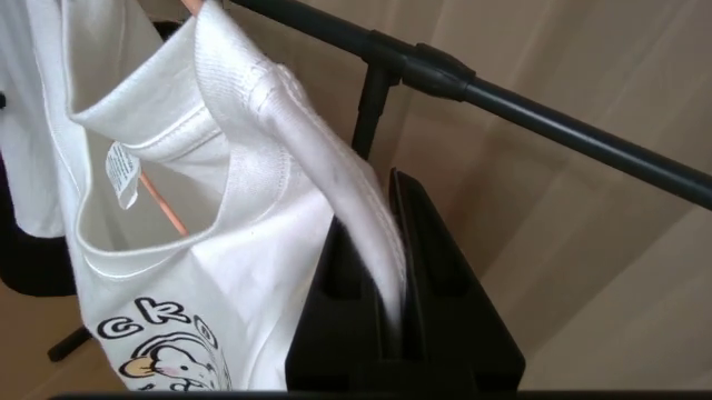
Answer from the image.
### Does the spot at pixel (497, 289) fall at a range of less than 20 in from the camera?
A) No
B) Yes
A)

